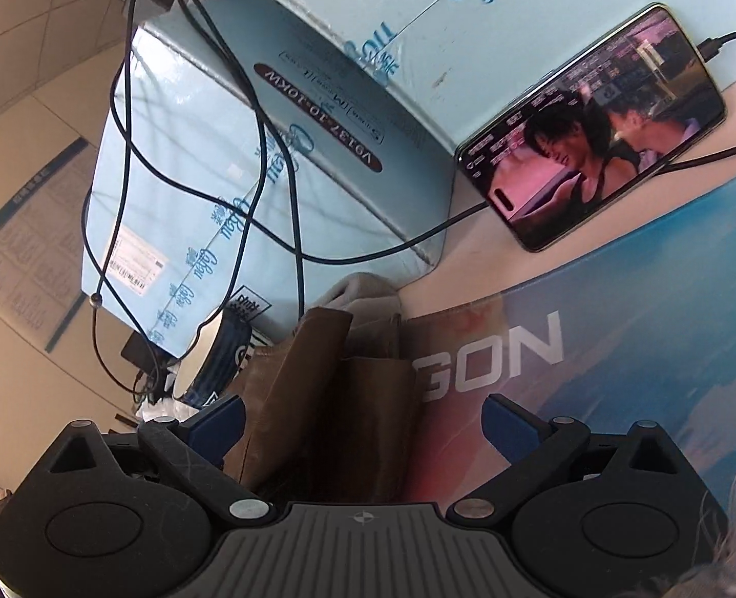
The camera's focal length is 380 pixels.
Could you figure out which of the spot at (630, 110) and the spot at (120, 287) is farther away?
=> The spot at (120, 287)
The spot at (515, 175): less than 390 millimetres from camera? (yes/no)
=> Yes
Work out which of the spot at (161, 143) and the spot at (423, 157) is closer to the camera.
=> The spot at (161, 143)
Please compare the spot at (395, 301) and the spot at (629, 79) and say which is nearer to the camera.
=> The spot at (629, 79)
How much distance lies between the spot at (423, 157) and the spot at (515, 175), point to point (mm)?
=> 138 millimetres
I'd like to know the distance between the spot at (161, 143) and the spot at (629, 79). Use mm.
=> 298 millimetres
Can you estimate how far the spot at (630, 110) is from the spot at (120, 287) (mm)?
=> 543 millimetres
